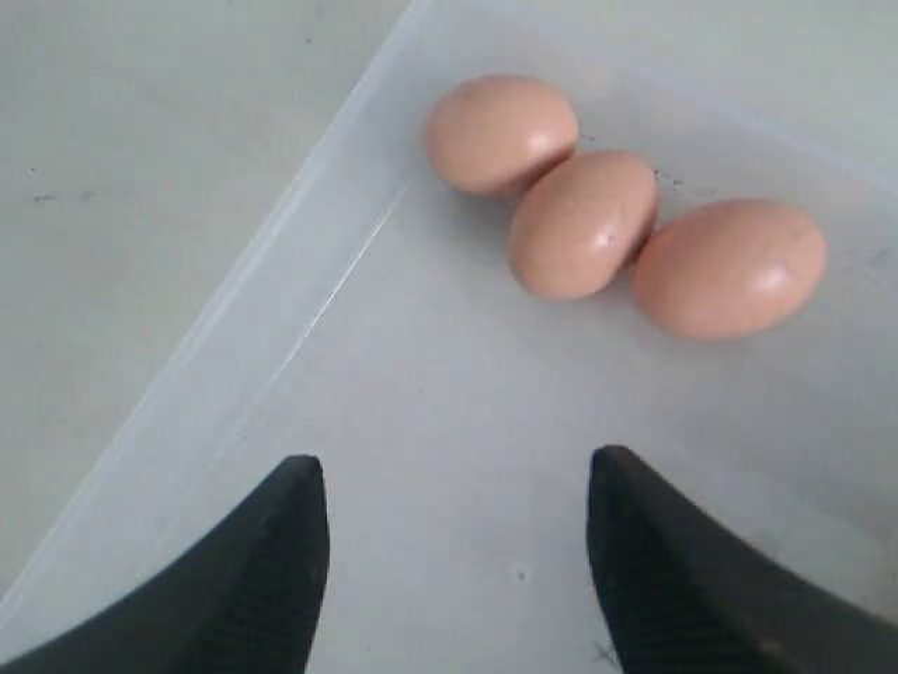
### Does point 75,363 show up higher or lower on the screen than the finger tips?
Higher.

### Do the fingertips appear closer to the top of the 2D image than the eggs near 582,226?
No.

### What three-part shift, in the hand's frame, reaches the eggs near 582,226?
Right by 4.2 centimeters, up by 2.2 centimeters and forward by 11.2 centimeters.

